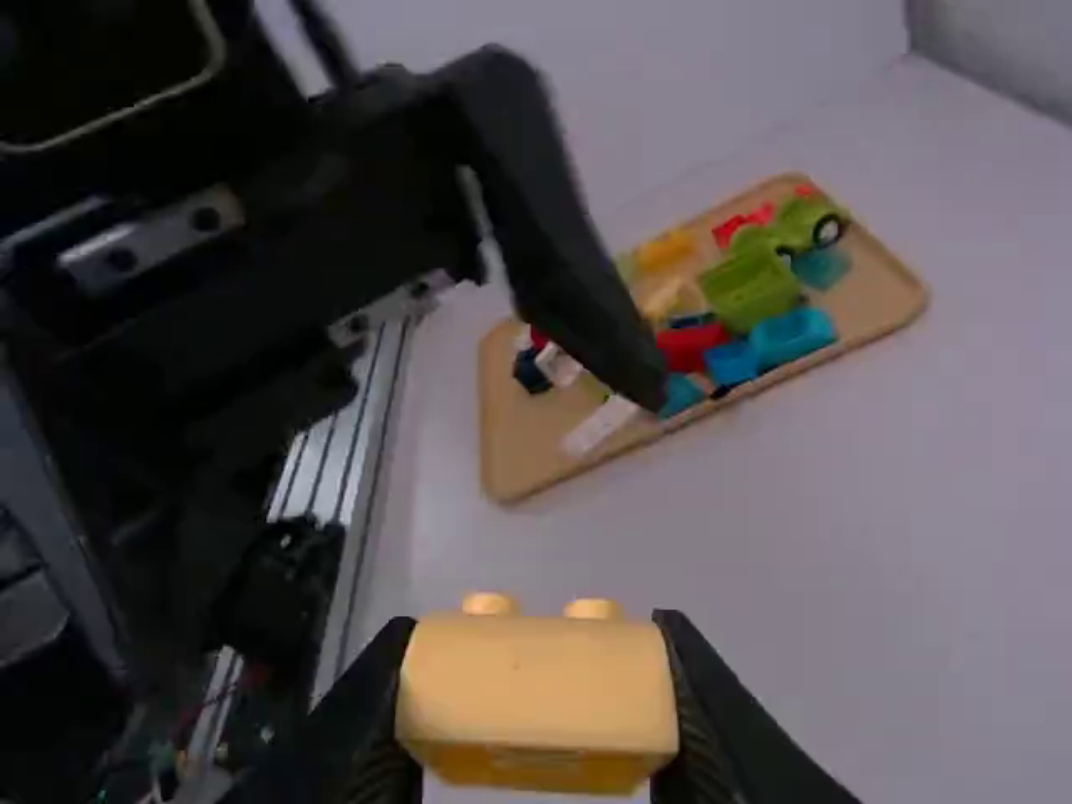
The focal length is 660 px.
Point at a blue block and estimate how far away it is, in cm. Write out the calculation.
Position in the image: (798, 334)
Edges: (752, 349), (831, 321)
Span in the image = √((831 − 752)² + (349 − 321)²) = 84 px
Physical span ≈ 6.0 cm
Depth = focal length × physical span ÷ span in the image = 660 × 6.0 ÷ 84 = 47.1 cm
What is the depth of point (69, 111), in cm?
11.3
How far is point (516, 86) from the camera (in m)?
0.141
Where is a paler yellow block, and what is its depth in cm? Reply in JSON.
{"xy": [556, 704], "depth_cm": 7.2}
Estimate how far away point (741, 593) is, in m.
0.397
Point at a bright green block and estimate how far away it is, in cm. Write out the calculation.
Position in the image: (749, 288)
Edges: (714, 311), (788, 266)
Span in the image = √((788 − 714)² + (311 − 266)²) = 87 px
Physical span ≈ 6.6 cm
Depth = focal length × physical span ÷ span in the image = 660 × 6.6 ÷ 87 = 50.1 cm
